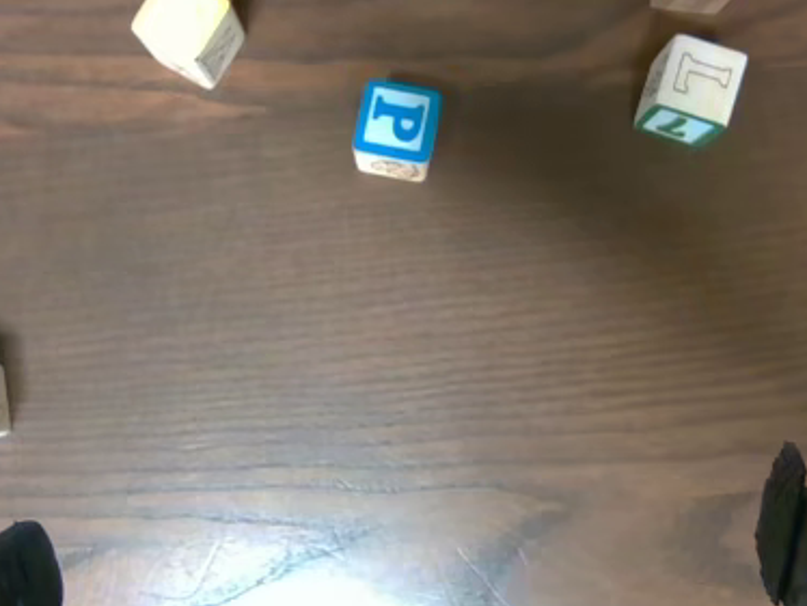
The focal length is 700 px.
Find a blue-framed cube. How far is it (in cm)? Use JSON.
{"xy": [400, 108], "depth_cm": 27.4}
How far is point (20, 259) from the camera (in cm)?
30.1
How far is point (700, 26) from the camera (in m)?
0.308
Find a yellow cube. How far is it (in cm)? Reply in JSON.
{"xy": [184, 24], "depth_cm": 27.7}
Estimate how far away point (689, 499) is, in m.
0.293
